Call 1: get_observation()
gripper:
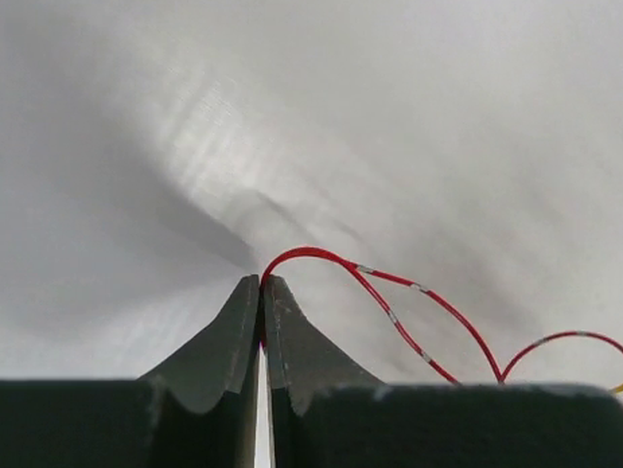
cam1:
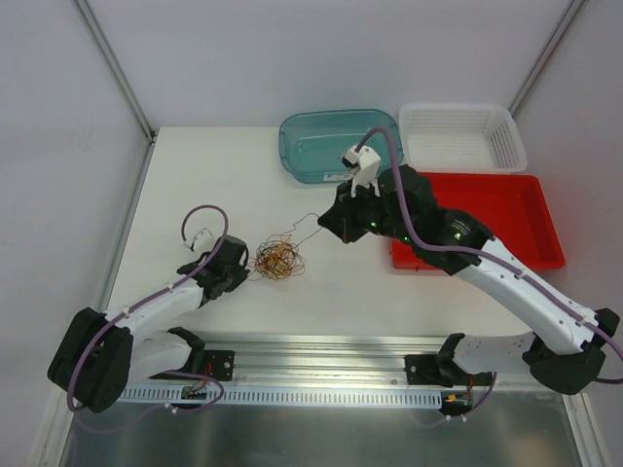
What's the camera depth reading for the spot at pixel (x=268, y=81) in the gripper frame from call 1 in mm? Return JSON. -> {"estimate_mm": 142}
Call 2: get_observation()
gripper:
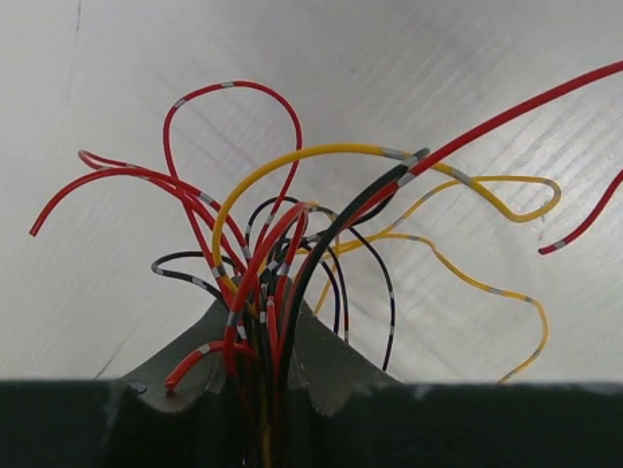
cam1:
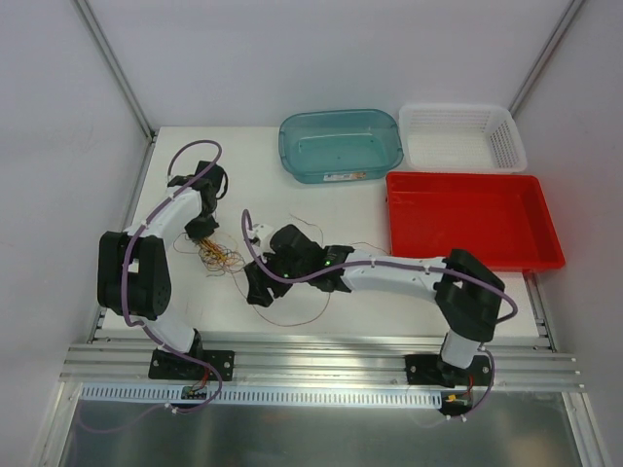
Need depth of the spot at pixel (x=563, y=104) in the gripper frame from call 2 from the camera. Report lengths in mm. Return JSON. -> {"estimate_mm": 177}
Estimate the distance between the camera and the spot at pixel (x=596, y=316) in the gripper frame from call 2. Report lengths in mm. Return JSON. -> {"estimate_mm": 205}
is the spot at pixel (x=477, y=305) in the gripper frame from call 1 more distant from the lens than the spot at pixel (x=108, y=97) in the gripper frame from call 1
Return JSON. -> {"estimate": true}
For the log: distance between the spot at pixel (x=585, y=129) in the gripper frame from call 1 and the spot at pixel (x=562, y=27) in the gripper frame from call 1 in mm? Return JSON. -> {"estimate_mm": 40}
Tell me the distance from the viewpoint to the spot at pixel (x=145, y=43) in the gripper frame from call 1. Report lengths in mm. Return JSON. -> {"estimate_mm": 126}
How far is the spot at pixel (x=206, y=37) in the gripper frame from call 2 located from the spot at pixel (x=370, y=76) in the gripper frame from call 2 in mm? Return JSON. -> {"estimate_mm": 61}
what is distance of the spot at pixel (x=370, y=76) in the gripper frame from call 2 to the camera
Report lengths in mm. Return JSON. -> {"estimate_mm": 183}
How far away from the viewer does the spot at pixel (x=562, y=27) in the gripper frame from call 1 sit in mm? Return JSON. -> {"estimate_mm": 179}
